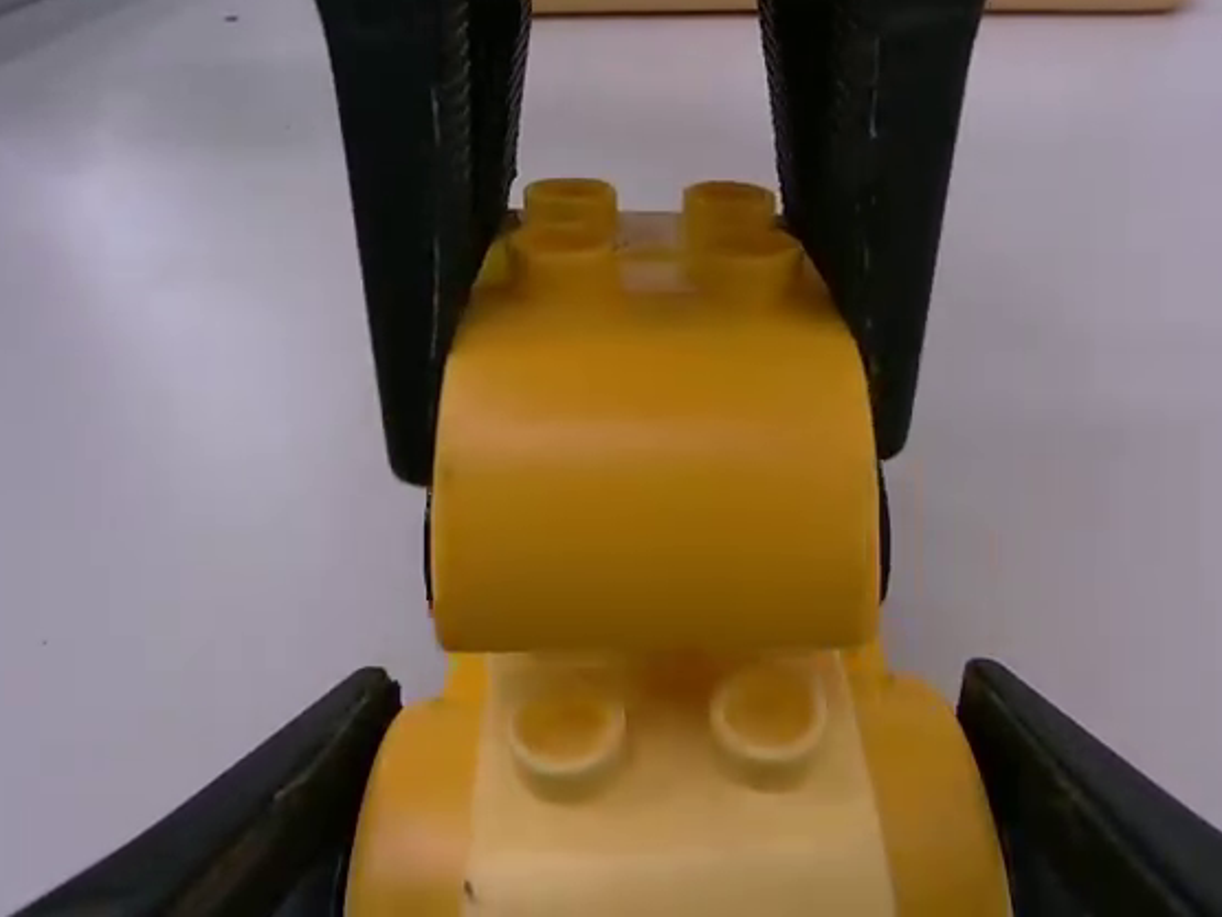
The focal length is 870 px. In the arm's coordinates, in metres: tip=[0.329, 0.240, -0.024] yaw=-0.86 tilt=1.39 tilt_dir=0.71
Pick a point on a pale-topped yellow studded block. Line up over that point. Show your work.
Pale-topped yellow studded block: pixel (673, 838)
Where the gripper would land: (681, 715)
Error right in the picture ≈ -0.001 m
Error up in the picture ≈ -0.023 m
Picture right, in the arm's axes = (cos(yaw), sin(yaw)) = (cos(-0.86), sin(-0.86)) = (0.652, -0.758)
Picture up, in the arm's axes = (-sin(yaw), cos(yaw)) = (0.758, 0.652)
Move = error right × picture right + error up × picture up = -0.001 × (0.652, -0.758) + (-0.023) × (0.758, 0.652) = (-0.018, -0.014) m
Target = tip + move = (0.329, 0.240) + (-0.018, -0.014) = (0.311, 0.226) m
Distance to move = √((-0.018)² + (-0.014)²) = 0.023 m
Already lined up (within 0.02 m)? 0.023 ≥ 0.02, so no
